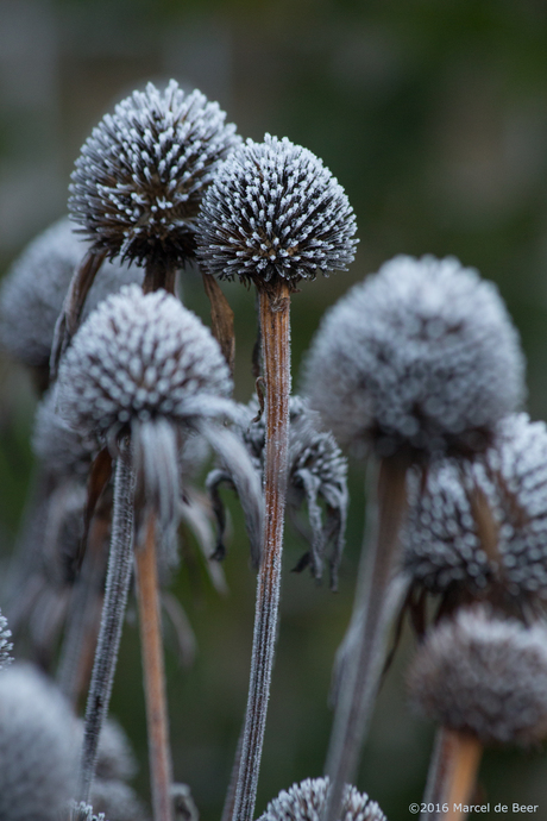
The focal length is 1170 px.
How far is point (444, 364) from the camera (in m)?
0.174
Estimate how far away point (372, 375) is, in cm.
17.6
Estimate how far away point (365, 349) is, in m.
0.178
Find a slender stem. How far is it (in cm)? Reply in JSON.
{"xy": [109, 618], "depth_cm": 19.8}
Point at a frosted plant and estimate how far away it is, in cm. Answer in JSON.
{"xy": [145, 189], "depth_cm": 20.8}
